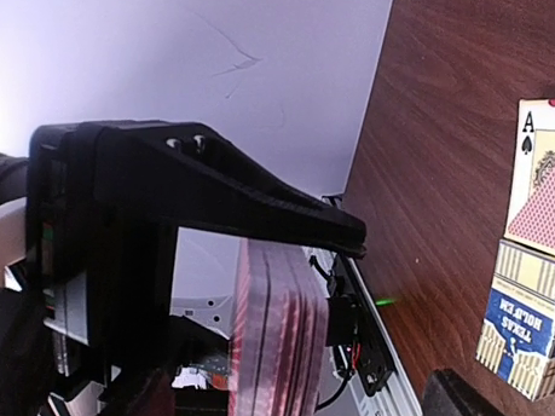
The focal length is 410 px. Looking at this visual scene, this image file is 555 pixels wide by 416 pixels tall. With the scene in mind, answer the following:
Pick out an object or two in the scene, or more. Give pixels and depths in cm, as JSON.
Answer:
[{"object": "deck", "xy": [276, 354], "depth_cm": 8.8}]

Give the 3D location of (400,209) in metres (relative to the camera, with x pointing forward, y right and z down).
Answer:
(0.420, 0.130, 0.003)

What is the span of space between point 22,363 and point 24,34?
20.92 inches

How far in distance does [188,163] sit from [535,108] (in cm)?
21.5

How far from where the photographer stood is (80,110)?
1.695ft

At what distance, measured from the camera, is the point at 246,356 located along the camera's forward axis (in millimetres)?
90

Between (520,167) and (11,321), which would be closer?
(11,321)

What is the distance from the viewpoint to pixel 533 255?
215mm

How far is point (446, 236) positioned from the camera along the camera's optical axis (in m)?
0.34

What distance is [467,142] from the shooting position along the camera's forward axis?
31.2 cm

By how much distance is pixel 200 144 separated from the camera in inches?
5.40

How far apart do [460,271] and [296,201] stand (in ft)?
0.78

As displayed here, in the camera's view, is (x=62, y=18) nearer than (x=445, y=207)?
No

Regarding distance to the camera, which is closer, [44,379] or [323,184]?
[44,379]

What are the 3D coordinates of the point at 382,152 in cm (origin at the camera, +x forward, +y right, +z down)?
(46.3, 12.2, -6.3)

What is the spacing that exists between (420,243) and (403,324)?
0.296 ft

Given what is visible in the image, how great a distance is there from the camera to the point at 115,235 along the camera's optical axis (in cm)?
11.9

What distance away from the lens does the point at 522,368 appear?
0.21 m
